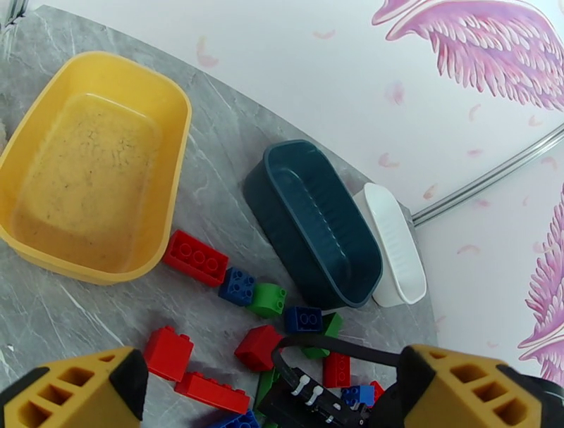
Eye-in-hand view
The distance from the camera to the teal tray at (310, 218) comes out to 18.7 inches.
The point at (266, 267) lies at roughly 14.8 inches from the camera.
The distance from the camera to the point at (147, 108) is 12.8 inches.
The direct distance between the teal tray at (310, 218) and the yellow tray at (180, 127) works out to 10.1 inches.
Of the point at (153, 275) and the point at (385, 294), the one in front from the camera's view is the point at (153, 275).
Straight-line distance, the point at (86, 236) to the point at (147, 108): 7.1 inches.
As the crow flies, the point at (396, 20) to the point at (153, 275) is 20.6 inches.
